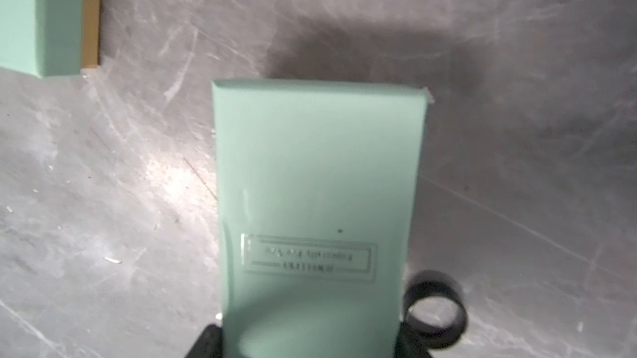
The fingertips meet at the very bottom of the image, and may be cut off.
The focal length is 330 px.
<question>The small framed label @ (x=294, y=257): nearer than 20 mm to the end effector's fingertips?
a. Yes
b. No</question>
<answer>b.</answer>
